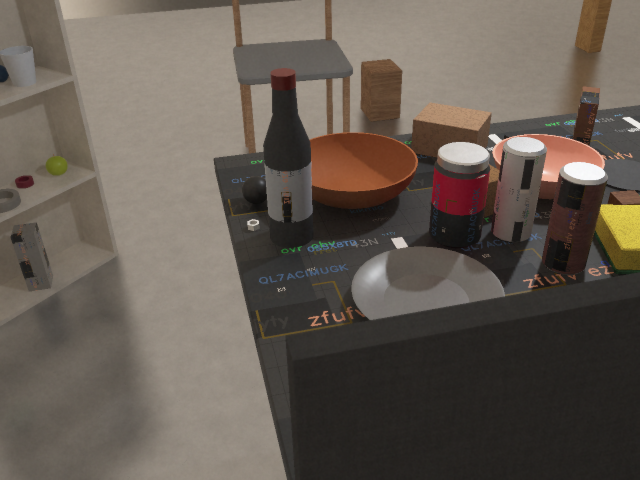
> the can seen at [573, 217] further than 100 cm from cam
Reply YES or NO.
NO
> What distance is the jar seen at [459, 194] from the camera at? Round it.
81 cm
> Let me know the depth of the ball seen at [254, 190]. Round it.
94 cm
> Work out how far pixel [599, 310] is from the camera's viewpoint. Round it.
37 cm
